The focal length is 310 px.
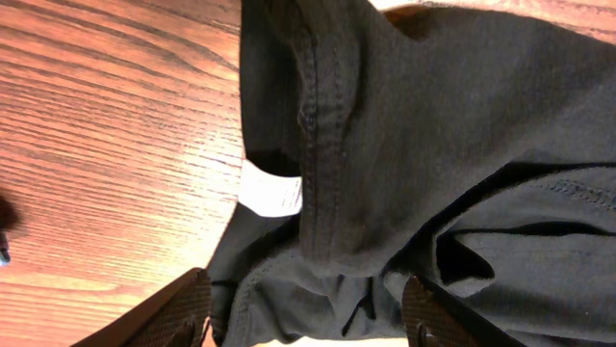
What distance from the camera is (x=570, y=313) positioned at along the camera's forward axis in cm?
19.0

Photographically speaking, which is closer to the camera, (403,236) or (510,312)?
(403,236)

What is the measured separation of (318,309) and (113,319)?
5.54 inches

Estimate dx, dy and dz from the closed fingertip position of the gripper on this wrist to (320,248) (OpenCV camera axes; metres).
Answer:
(0.006, -0.001, 0.044)

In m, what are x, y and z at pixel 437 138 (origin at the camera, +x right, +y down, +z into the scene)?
(0.051, -0.014, 0.125)

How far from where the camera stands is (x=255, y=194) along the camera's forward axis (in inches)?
5.64

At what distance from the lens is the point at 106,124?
0.130 m

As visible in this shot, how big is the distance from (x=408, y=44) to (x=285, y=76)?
46 mm

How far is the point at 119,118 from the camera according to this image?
12.8 cm

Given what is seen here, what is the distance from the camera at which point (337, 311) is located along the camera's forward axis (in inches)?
7.76

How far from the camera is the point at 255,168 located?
5.37 inches

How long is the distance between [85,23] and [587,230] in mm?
247

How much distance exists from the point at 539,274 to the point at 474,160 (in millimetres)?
105

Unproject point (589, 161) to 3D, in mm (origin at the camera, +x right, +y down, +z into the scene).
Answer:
(125, -6, 138)

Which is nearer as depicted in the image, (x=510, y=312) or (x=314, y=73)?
(x=314, y=73)

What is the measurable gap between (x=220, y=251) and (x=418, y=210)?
10.8 cm

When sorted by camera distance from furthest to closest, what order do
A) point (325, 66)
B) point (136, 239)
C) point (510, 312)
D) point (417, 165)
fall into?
point (510, 312)
point (136, 239)
point (417, 165)
point (325, 66)

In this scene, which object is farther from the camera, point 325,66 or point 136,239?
point 136,239

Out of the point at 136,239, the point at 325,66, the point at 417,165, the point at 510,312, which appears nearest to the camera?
the point at 325,66

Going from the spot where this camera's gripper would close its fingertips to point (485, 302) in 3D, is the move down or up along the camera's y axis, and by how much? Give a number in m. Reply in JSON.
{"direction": "down", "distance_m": 0.044}

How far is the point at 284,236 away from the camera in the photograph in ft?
0.536

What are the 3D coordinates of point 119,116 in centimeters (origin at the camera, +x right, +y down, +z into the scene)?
(-7.8, -2.4, 12.8)

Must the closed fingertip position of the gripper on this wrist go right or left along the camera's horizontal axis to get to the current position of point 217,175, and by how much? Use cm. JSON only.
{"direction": "left", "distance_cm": 4.2}

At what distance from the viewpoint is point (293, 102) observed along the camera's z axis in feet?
0.409

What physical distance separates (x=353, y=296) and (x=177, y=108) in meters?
0.145

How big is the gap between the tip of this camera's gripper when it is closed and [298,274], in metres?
0.082

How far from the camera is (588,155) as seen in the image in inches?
5.35
